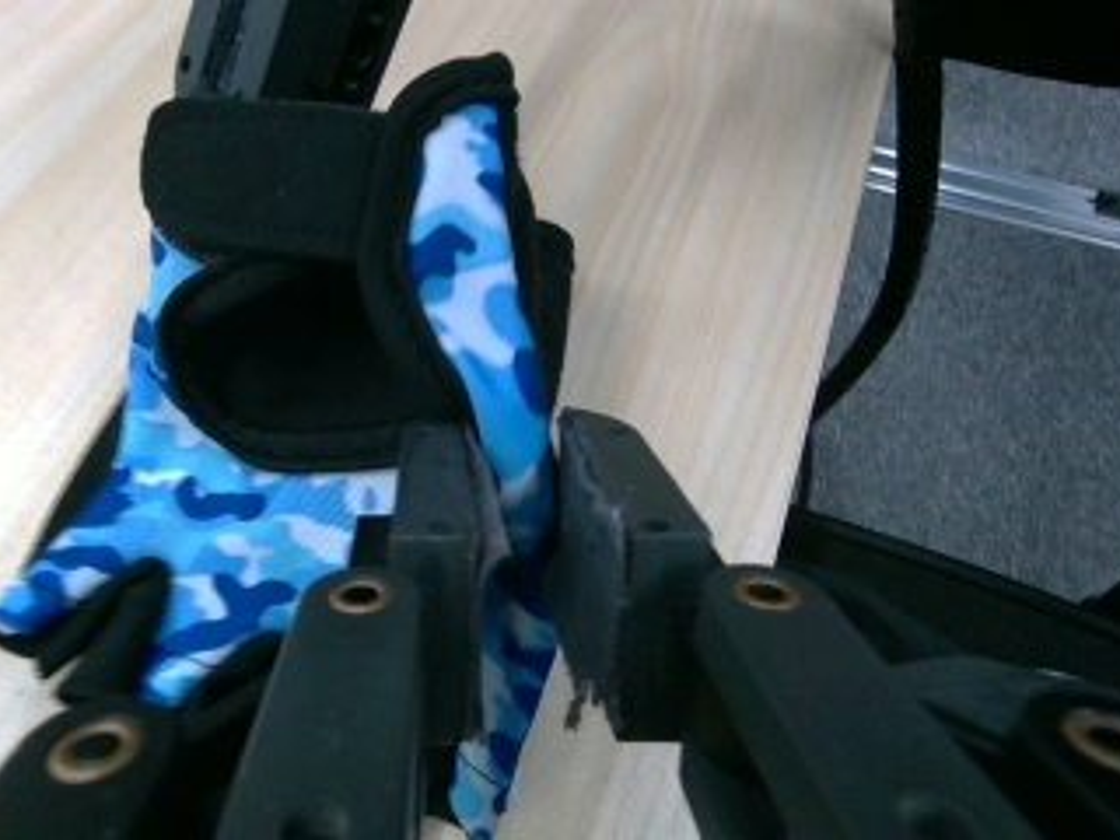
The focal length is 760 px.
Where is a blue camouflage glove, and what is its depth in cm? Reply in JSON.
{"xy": [390, 218], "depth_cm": 9.1}
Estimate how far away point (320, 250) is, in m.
0.102
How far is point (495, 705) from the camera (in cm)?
9.4
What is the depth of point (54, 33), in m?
0.216
